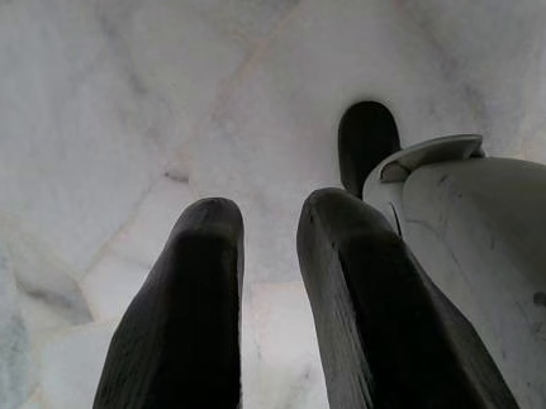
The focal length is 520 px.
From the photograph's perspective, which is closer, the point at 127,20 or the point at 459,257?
the point at 459,257

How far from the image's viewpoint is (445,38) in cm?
60.6

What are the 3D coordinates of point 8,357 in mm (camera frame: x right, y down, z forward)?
(-368, 214, 700)

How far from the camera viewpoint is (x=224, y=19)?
605 millimetres

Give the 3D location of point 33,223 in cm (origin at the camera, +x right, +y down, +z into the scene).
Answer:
(-31.9, 2.6, 66.7)

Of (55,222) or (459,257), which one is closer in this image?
(459,257)

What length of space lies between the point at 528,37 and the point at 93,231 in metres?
0.581

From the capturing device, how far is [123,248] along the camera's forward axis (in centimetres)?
66.1

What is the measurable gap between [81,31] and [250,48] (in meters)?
0.214

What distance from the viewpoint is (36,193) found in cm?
66.0

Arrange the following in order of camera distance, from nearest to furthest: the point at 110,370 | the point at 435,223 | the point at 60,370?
the point at 110,370
the point at 435,223
the point at 60,370

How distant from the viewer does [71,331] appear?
26.99 inches

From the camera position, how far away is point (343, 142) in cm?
60.6

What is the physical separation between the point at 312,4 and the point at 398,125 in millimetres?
174

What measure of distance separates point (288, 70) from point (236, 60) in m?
0.064

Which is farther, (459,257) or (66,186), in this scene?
(66,186)

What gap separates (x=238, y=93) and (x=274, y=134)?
66 mm

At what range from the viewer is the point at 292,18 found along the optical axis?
0.600 meters

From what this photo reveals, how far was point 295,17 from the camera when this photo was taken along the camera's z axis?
0.599 m

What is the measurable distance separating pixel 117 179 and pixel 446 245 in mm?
517

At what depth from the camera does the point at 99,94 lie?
0.631 m

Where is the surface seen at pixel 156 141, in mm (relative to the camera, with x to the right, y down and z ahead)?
(-146, -79, 635)

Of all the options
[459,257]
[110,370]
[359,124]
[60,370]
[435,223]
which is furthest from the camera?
[60,370]
